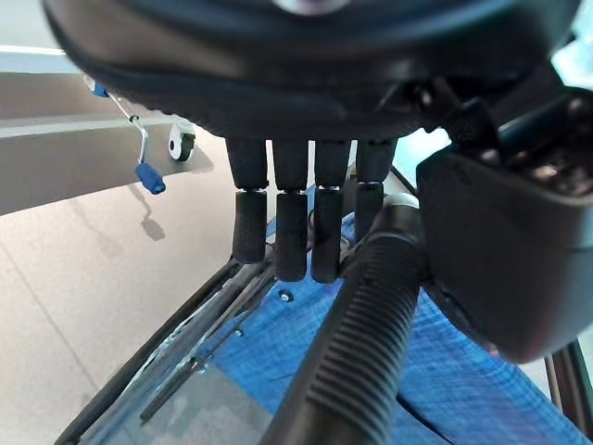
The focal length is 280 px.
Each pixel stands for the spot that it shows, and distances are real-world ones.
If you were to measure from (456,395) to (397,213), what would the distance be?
16.3 centimetres

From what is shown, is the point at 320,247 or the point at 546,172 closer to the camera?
the point at 546,172

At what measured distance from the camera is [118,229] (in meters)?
0.71

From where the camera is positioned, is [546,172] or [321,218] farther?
[321,218]

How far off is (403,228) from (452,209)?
2.7 centimetres

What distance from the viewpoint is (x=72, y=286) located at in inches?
23.61

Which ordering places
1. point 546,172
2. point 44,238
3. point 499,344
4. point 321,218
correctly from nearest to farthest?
1. point 546,172
2. point 499,344
3. point 321,218
4. point 44,238

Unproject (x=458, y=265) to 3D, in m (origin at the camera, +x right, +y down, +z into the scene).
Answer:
(0.036, 0.008, 0.069)

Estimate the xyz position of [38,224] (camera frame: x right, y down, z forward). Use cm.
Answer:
(-60.1, -1.9, 61.8)

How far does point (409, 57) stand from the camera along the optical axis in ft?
0.15

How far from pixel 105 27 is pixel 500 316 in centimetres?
9.4

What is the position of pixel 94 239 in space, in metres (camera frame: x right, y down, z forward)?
(-0.515, 0.015, 0.671)

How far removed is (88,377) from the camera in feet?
1.78

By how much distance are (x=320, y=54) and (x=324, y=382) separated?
0.187 ft

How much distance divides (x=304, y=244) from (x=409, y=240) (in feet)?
0.20

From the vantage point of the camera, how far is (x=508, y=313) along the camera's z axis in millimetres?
62

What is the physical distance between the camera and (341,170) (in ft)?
0.39

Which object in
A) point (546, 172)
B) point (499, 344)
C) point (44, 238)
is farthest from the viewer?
point (44, 238)

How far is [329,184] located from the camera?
12.3 cm

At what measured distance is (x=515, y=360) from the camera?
0.07 metres

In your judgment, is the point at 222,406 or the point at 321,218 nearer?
the point at 321,218

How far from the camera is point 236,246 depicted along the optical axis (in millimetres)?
139

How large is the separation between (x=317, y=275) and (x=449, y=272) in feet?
0.23
